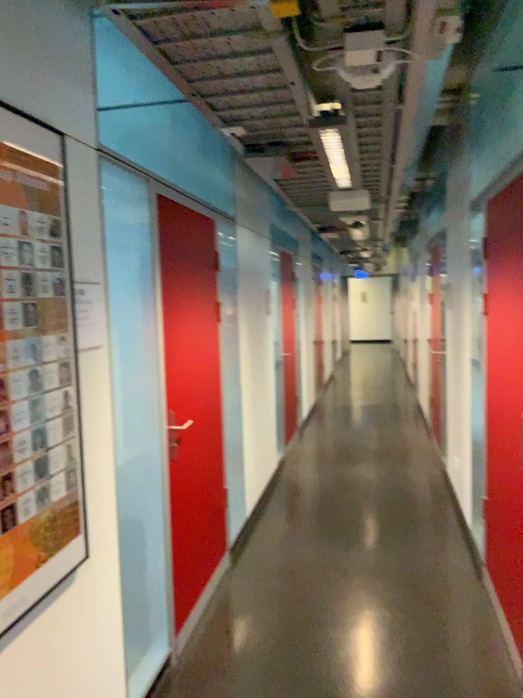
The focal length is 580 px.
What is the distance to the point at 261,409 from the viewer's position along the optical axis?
4.73 meters

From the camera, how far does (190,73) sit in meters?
1.79

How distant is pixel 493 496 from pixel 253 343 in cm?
214

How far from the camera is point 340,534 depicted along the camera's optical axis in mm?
4004

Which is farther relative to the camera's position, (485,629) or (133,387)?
(485,629)

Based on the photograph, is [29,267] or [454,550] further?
[454,550]

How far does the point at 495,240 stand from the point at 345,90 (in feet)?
3.69

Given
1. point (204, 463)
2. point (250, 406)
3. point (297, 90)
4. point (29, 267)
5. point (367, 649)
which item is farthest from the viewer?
point (250, 406)

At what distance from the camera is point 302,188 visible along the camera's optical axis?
12.3ft

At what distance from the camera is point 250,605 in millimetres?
3121

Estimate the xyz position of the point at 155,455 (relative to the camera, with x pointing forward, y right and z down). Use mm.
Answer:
(2537, -457, 495)

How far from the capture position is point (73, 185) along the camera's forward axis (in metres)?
1.78

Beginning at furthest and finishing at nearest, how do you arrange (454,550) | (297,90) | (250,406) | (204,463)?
(250,406), (454,550), (204,463), (297,90)

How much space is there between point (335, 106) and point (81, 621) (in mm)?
1934

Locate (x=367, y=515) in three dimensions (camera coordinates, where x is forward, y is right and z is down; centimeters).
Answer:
(434, 80, 129)

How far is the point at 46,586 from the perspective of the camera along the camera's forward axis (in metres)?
1.59

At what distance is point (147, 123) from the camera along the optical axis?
3.92 metres

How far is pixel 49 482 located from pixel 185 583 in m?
1.49

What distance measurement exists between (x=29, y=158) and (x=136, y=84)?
2770 millimetres

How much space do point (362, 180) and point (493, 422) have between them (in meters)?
1.43

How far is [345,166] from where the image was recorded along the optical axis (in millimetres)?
2729

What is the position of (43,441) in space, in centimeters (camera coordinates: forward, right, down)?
(159, -59, 27)

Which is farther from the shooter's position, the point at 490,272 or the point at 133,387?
the point at 490,272
